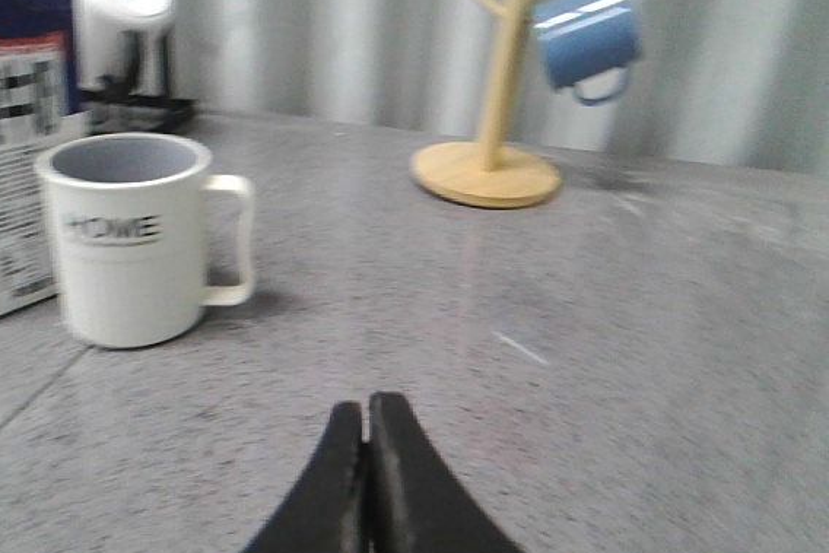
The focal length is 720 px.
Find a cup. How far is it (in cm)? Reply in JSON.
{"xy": [123, 194], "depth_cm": 34.4}
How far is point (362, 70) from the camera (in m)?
0.781
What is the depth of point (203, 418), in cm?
34.4
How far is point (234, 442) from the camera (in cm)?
33.0
